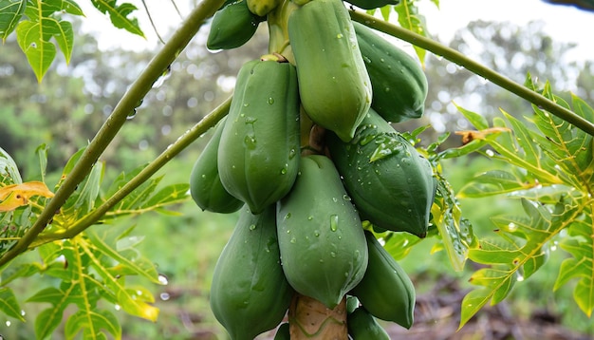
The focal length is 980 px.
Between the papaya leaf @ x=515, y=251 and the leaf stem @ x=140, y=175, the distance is 1.7 ft.
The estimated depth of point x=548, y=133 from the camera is 4.5 ft.
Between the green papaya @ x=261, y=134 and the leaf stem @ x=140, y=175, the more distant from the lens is the leaf stem.
